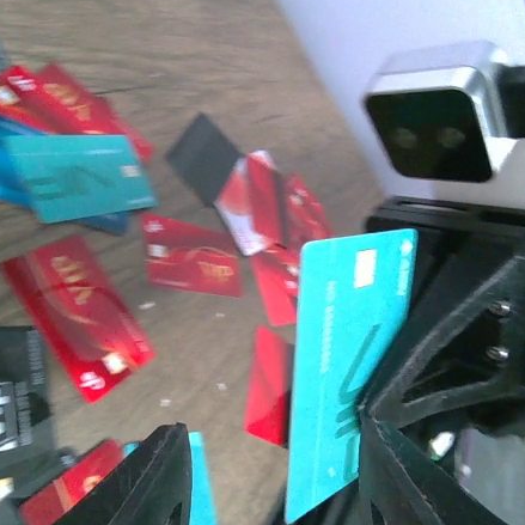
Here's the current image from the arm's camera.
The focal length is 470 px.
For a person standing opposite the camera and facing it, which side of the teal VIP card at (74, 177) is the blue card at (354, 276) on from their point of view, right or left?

Left

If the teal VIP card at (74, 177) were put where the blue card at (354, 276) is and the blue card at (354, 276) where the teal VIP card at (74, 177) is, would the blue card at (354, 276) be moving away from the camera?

Yes

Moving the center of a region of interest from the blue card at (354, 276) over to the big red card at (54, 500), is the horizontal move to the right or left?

Left

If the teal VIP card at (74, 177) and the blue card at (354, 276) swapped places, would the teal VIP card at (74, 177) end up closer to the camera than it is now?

Yes

